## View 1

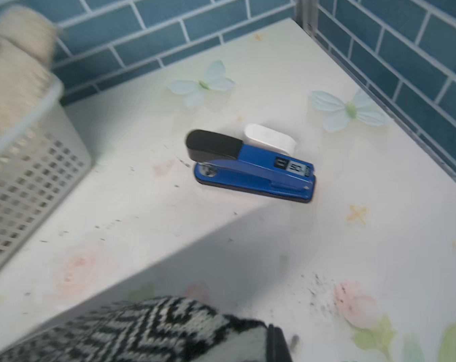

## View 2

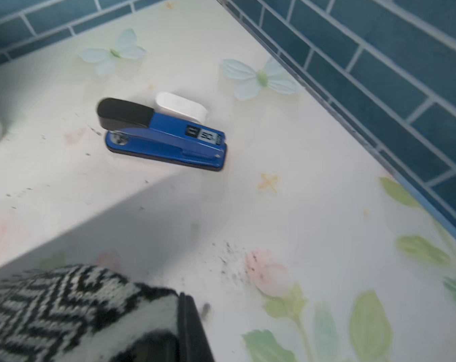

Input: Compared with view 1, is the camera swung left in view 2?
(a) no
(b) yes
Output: a
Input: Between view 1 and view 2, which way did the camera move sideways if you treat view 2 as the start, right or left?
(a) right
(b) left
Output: b
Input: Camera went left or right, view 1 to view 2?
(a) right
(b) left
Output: a
